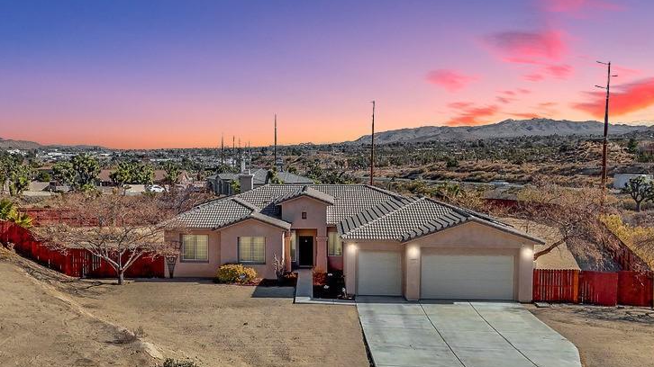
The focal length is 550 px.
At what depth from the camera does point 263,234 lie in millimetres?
24827

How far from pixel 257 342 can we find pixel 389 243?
7.97 m

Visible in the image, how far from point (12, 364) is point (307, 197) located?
1595cm

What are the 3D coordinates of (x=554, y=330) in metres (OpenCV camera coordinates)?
(7.34, 4.78, 17.81)

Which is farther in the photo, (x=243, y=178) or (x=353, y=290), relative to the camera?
(x=243, y=178)

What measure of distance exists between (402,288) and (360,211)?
619 centimetres

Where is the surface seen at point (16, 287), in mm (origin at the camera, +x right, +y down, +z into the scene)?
(-11606, 3889, 19713)

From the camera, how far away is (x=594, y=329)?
59.1 feet

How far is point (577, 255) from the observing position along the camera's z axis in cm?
2926

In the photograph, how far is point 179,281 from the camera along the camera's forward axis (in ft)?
80.0

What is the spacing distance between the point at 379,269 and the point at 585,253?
10514 mm

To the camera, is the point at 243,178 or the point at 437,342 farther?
the point at 243,178

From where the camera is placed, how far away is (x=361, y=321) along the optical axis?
18502mm

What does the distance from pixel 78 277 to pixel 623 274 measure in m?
23.1

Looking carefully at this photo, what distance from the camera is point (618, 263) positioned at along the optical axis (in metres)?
25.3

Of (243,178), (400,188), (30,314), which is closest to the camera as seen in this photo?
(30,314)

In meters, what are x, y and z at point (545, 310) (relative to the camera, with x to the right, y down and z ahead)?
(8.05, 4.73, 20.36)

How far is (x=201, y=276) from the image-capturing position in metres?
24.9

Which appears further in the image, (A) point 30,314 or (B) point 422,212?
(B) point 422,212

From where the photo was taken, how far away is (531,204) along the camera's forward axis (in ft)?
119

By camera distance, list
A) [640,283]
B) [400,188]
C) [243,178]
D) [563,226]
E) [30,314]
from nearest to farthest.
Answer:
1. [30,314]
2. [640,283]
3. [563,226]
4. [243,178]
5. [400,188]

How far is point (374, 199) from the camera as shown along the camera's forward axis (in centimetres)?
2948

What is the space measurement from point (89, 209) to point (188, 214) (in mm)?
4765
